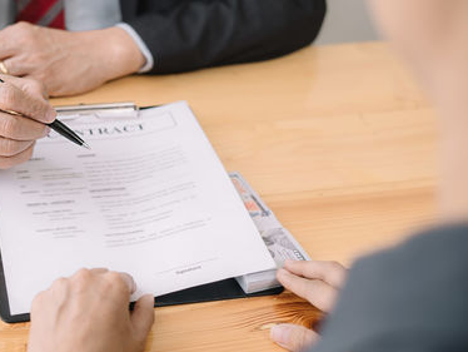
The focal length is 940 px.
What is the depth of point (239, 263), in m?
0.738
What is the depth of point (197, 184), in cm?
81.3
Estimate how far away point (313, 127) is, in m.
0.934
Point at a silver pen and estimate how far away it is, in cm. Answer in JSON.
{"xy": [51, 125], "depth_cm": 79.7}
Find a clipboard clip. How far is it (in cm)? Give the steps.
Pixel: (98, 110)
Opposite edges: (56, 112), (138, 110)
Size in pixels = √((138 − 56)² + (112 − 110)²) = 82 px
True size ≈ 7.7 cm
Distance = focal length × true size ÷ size in pixels = 940 × 7.7 ÷ 82 = 88.3 cm
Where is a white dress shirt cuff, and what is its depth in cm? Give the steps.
Pixel: (140, 46)
Opposite edges: (124, 23), (150, 69)
Size in pixels = √((150 − 124)² + (69 − 23)²) = 53 px
True size ≈ 5.5 cm
Distance = focal length × true size ÷ size in pixels = 940 × 5.5 ÷ 53 = 97.5 cm
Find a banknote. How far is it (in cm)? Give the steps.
Pixel: (269, 236)
Opposite edges: (239, 173), (278, 284)
Size in pixels = √((278 − 239)² + (284 − 173)²) = 118 px
True size ≈ 9.8 cm
Distance = focal length × true size ÷ size in pixels = 940 × 9.8 ÷ 118 = 78.1 cm
